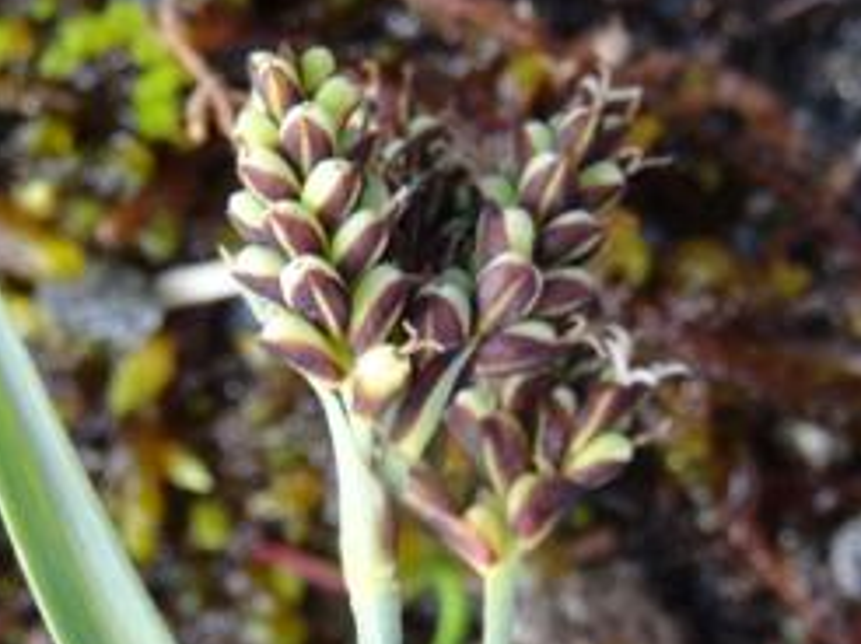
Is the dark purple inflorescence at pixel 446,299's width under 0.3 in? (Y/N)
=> N
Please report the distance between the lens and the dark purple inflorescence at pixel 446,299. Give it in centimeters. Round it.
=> 10 cm
